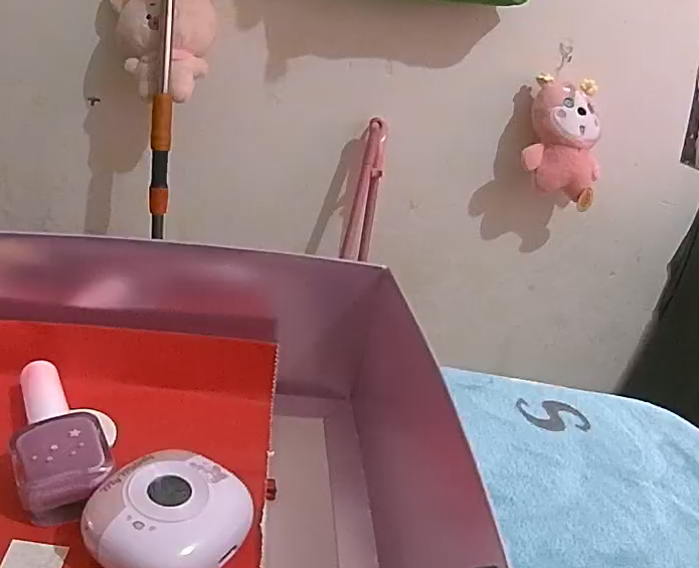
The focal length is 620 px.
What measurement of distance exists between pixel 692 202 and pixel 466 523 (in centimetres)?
140.0

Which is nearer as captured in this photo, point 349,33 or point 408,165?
point 349,33

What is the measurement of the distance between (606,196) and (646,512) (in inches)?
44.14

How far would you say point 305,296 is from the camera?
0.26 metres

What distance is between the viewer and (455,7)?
1.08m

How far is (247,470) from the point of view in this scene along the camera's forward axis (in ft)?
0.72

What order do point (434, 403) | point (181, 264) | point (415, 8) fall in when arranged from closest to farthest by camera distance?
1. point (434, 403)
2. point (181, 264)
3. point (415, 8)

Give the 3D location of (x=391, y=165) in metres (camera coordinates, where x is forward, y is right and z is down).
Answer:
(1.192, 0.088, -0.231)

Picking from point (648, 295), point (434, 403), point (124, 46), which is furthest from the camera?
point (648, 295)

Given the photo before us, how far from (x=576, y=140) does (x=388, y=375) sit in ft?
3.30

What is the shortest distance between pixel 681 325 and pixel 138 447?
1351mm

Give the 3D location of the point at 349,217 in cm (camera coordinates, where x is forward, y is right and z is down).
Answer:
(121.1, 0.3, -13.0)

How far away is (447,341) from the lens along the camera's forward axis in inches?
53.27

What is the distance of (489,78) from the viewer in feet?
3.73

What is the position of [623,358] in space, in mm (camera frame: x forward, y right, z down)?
(1417, 685, 150)

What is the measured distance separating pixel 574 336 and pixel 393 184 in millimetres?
559

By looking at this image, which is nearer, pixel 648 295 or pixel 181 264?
pixel 181 264

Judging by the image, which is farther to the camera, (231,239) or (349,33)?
(231,239)

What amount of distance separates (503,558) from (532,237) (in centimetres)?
121.9

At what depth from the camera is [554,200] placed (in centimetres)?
124.5

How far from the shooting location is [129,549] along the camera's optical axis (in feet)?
0.50

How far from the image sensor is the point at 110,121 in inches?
43.42

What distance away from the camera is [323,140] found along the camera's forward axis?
1.16 m
